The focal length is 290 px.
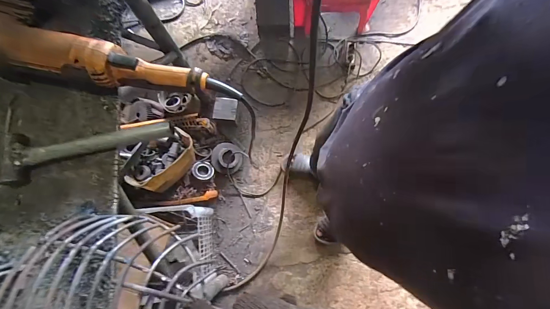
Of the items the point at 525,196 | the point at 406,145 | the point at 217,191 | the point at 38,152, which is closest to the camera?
the point at 525,196

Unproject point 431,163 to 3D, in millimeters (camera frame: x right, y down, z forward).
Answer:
(122, 7, 226)

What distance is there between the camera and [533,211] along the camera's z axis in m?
0.160

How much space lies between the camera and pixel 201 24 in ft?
4.709

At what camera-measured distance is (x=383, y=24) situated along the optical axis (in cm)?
142.8

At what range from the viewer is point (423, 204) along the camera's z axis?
0.737ft

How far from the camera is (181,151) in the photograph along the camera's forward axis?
1.133 meters

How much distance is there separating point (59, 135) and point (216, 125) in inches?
33.35

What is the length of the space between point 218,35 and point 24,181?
118.7 cm

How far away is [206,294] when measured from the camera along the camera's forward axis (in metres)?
1.064

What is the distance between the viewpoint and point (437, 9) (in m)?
1.443

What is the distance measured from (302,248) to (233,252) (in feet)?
0.962

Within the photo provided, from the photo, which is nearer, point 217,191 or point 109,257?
point 109,257

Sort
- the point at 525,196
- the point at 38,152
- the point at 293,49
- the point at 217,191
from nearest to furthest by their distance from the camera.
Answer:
the point at 525,196, the point at 38,152, the point at 217,191, the point at 293,49

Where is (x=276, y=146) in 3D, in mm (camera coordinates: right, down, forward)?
(8, -36, 1320)

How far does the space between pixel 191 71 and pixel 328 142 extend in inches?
9.66

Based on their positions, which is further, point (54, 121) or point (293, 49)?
point (293, 49)

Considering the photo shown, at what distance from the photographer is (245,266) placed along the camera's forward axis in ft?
3.955

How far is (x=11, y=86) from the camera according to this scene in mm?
446

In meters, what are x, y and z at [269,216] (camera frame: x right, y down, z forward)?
(-0.024, 0.268, 1.257)

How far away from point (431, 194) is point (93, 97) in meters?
0.461

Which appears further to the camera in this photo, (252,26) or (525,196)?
(252,26)

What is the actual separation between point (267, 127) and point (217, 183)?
1.112 ft
